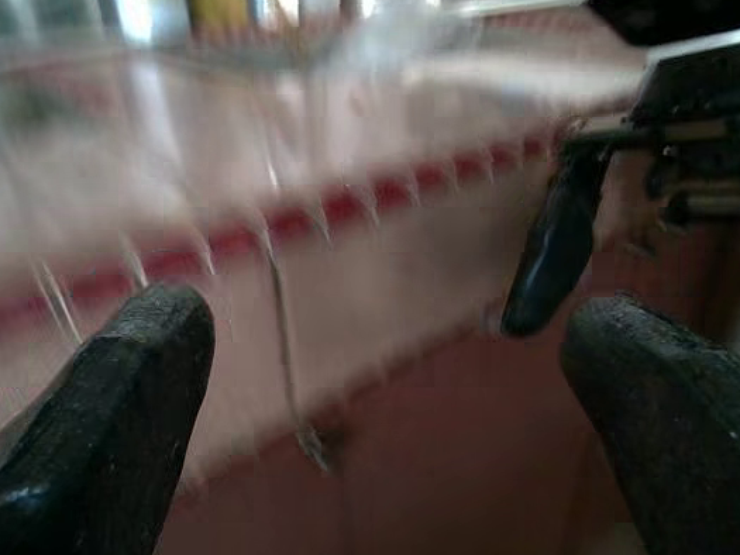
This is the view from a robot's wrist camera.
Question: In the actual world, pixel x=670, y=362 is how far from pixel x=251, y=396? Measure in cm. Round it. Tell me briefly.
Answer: 15 cm

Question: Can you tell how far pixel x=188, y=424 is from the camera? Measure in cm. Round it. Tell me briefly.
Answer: 9 cm, roughly.

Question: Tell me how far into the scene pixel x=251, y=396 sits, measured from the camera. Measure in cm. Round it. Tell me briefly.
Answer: Around 20 cm.

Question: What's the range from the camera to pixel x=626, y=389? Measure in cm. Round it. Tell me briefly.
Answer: 9 cm.

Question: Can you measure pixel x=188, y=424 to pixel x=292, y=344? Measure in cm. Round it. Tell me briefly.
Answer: Around 11 cm, point to point.

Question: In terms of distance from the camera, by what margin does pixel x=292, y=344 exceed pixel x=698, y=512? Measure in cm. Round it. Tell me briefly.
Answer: Depth difference is 13 cm.

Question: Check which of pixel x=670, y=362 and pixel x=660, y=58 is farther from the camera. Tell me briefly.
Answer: It would be pixel x=660, y=58.

